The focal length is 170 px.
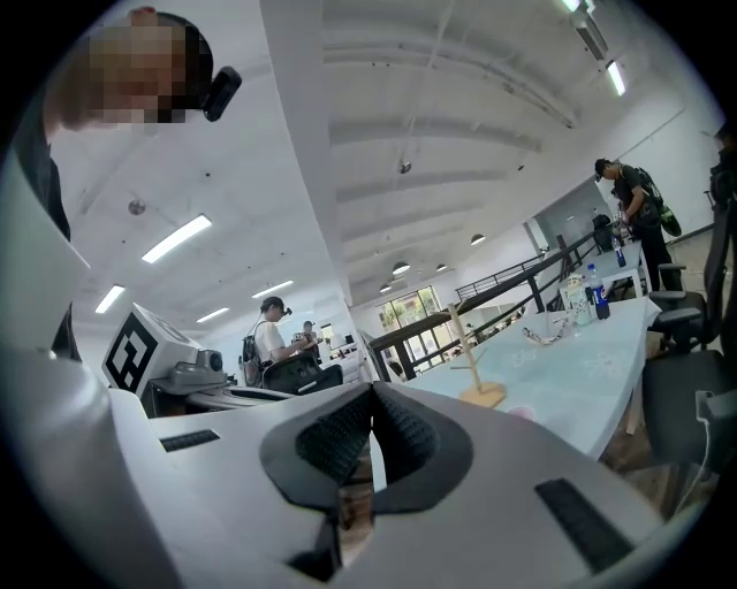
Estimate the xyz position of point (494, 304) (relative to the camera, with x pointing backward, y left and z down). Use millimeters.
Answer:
(-6177, -4837, 293)

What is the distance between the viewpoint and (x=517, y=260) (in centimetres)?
510.5

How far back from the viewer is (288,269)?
201.12 inches

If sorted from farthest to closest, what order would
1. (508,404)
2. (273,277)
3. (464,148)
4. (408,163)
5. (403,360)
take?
1. (273,277)
2. (464,148)
3. (408,163)
4. (403,360)
5. (508,404)

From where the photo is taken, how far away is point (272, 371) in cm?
71.8

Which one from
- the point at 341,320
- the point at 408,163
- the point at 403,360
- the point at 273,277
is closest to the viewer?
the point at 403,360

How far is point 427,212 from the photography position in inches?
194.83

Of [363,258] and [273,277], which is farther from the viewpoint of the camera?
[363,258]

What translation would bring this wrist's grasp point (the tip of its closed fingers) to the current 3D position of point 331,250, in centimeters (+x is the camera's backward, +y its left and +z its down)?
(-214.8, 56.5, -68.0)

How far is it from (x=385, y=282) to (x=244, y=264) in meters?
5.176

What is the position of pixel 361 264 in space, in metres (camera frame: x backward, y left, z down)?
(-6.287, 0.466, -1.206)

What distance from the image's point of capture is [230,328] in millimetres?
5361

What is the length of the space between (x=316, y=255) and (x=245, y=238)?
212.2 cm

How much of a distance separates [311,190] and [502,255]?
7.090 meters

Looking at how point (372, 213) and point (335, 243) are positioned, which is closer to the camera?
point (335, 243)

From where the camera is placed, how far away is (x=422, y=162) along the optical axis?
3.077m

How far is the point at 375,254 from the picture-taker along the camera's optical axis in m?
6.241

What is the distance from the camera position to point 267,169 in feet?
6.898

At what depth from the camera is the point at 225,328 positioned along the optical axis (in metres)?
5.343

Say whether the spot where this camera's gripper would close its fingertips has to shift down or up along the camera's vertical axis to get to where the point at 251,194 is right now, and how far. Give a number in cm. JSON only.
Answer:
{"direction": "up", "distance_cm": 180.7}

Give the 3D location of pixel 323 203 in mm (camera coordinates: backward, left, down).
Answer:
(-1348, 432, -801)

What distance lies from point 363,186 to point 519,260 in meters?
5.734

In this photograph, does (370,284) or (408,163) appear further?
(370,284)

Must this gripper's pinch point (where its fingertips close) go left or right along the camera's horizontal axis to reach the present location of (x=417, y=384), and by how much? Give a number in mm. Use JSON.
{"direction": "right", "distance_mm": 226}

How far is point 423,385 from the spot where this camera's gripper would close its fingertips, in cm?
80.5

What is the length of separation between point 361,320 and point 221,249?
17.298ft

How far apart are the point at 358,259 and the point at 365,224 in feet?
5.580
